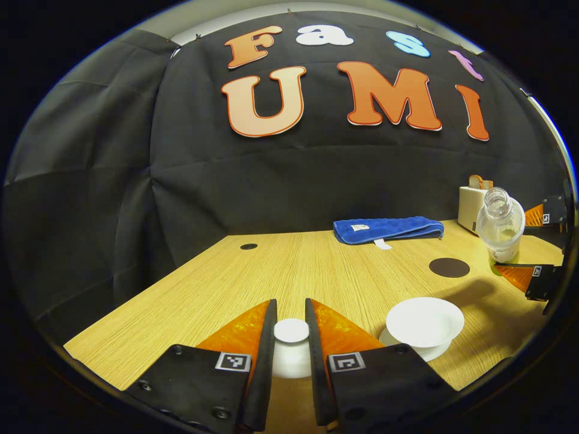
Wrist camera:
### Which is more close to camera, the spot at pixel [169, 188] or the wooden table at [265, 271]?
The wooden table at [265, 271] sits closer.

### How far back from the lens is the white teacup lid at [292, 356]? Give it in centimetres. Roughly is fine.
The depth is 7 cm.

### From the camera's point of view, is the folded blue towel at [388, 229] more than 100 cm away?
no

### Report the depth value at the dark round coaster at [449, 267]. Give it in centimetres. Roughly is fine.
Approximately 29 cm.

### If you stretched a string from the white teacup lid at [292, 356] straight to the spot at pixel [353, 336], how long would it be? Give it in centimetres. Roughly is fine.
About 4 cm, straight-line.

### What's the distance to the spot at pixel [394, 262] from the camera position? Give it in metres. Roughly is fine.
It's about 0.38 m away.

